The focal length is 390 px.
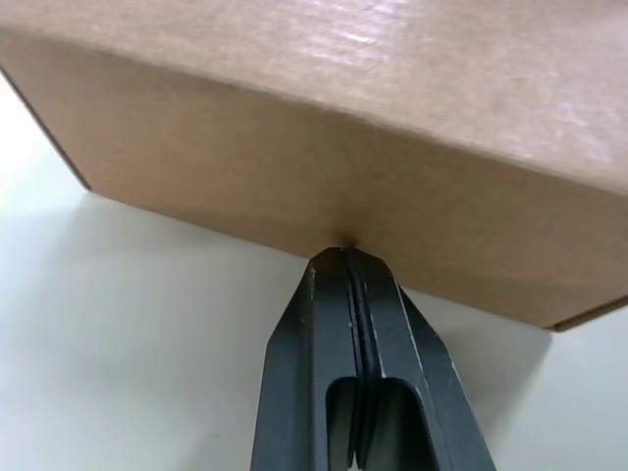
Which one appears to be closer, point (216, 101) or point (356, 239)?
point (216, 101)

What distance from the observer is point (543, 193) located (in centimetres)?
6.2

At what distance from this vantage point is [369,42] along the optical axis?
0.065 meters

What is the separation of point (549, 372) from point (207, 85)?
0.110 meters

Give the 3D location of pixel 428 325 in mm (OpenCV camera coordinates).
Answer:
(19, 15, 66)

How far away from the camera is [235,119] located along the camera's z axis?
0.215 ft

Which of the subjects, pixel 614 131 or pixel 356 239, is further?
pixel 356 239

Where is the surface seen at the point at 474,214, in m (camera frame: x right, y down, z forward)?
(0.029, -0.004, 0.070)

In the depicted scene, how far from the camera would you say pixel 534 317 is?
0.334 ft

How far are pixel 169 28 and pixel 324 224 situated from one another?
4.7cm

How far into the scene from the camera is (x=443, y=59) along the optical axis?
6.5 cm

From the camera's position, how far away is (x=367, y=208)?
0.078 metres

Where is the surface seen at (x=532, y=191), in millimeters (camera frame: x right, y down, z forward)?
(35, -7, 62)

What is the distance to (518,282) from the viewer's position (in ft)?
0.285

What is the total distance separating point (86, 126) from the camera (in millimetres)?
80

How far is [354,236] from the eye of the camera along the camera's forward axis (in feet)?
0.292

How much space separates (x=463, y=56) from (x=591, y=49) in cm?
2.8

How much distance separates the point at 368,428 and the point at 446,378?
0.61 inches

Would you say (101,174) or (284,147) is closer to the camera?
(284,147)

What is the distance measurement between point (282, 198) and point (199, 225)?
0.036 m

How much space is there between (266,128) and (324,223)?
2.8 cm
